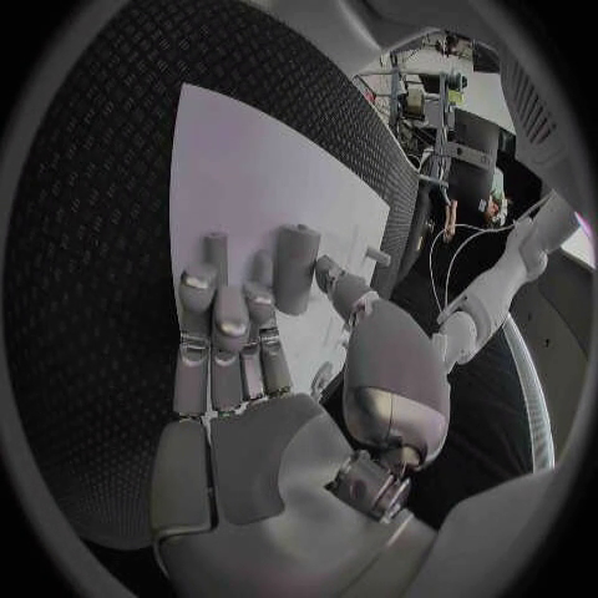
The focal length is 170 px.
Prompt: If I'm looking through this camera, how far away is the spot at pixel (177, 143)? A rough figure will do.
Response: 0.06 metres

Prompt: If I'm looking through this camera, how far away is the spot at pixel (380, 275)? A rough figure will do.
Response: 0.43 metres

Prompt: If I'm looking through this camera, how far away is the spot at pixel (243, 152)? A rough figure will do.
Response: 0.09 metres

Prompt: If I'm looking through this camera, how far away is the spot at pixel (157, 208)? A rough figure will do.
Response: 0.07 metres

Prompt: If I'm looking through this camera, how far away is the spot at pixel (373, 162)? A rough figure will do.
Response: 0.21 metres

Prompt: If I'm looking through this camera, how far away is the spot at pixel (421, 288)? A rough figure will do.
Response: 1.94 metres

